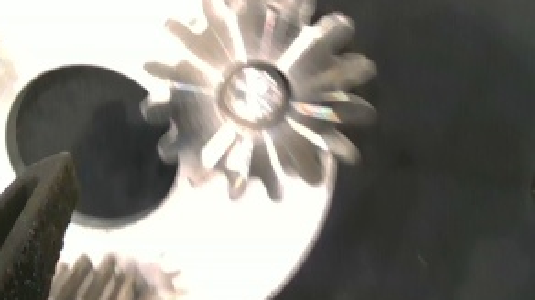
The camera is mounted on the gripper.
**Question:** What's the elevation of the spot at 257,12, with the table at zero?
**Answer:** Approx. 1.5in

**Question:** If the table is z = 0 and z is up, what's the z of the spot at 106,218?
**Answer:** Approx. 0.0in

